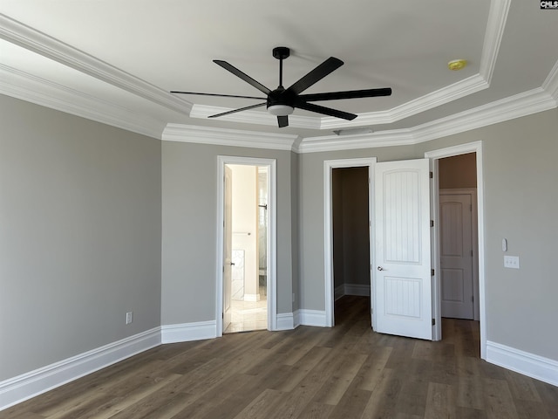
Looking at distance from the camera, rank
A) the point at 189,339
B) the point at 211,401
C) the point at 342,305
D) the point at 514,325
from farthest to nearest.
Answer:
the point at 342,305
the point at 189,339
the point at 514,325
the point at 211,401

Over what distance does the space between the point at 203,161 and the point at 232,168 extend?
2554 mm

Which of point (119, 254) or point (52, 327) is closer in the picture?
point (52, 327)

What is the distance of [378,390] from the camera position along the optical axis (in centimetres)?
330

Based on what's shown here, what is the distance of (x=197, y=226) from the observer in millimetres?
4781

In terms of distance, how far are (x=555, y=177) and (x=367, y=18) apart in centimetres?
240

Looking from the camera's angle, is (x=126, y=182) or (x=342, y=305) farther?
(x=342, y=305)

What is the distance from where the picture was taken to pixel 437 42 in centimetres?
285

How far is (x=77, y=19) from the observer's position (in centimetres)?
254

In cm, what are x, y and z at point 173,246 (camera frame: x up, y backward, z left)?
(-46, -468, 133)

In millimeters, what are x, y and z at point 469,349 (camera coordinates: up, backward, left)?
(-1619, -4324, -2204)

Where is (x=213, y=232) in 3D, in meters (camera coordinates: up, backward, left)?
(-0.30, -4.86, 0.86)

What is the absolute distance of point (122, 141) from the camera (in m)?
4.12

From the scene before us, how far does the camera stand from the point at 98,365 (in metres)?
3.78

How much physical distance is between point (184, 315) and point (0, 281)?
215 cm

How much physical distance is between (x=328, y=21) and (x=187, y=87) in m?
1.78

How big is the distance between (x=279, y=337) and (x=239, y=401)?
71.0 inches

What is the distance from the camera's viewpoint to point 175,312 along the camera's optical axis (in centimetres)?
467

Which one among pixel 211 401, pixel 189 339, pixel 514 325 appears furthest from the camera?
pixel 189 339

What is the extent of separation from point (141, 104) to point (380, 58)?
242 centimetres

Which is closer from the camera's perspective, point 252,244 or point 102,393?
point 102,393

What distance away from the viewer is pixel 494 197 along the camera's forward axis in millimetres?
3971

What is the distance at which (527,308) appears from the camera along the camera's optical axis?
3.65 meters
